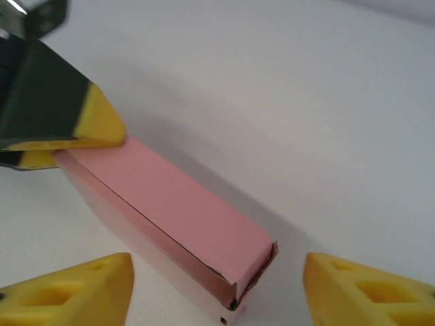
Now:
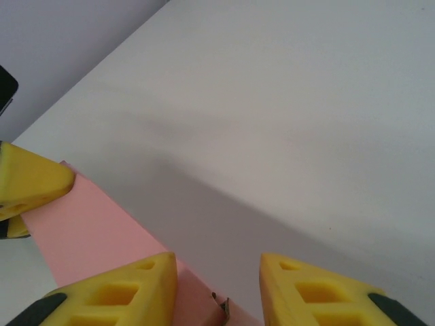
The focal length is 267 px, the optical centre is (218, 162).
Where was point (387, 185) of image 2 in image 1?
[340, 189]
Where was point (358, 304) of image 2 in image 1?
on the gripper
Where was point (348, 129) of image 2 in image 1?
[320, 143]
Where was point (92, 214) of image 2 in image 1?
[155, 168]
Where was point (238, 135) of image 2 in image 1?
[234, 123]
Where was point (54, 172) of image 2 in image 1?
[118, 123]
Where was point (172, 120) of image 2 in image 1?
[169, 90]
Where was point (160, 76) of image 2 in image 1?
[154, 40]
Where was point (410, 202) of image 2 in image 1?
[352, 203]
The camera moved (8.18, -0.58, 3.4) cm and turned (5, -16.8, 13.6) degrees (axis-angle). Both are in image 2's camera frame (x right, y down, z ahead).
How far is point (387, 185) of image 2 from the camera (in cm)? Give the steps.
In image 1: (340, 189)
Lens distortion: small
With the camera's turn undone = (340, 189) rotated by (-5, 16.8, -13.6) degrees = (461, 174)
Parallax in x = 461 - 387 = 74 px
Pixels from centre = 461 - 218 = 243 px
Depth = (focal length * move right - pixels from centre * move ahead) / parallax = (267 * 8.18 - 243 * 3.4) / 74 = (2184.06 - 826.2) / 74 = 1357.86 / 74 = 18.3 cm
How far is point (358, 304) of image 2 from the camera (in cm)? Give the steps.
In image 1: it moves with the camera, so can't triangulate
Estimated depth ~ 6.0 cm
